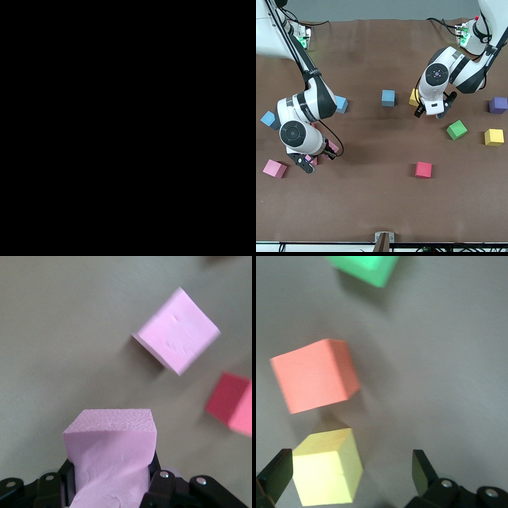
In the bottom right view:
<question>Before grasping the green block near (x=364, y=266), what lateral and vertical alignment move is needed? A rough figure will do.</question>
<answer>Correction is 1 cm right and 16 cm up.</answer>
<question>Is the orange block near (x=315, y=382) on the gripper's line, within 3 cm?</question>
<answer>No</answer>
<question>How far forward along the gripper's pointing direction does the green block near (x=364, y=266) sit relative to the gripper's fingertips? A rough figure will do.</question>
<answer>2 cm or so.</answer>
